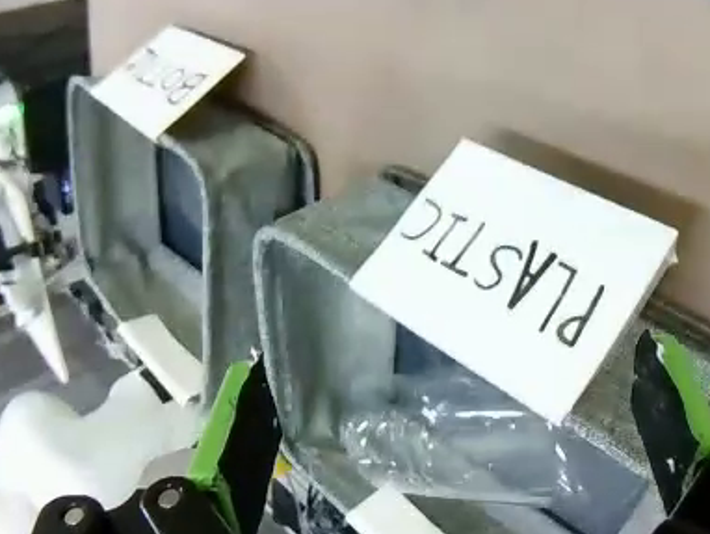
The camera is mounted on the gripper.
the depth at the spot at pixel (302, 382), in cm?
49.0 cm
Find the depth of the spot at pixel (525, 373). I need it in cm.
27.4 cm
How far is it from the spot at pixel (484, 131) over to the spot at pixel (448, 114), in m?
0.026 m
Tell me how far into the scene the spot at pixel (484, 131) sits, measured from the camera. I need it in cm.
36.7 cm
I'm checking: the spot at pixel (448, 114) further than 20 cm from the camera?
yes
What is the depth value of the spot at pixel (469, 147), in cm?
33.4 cm
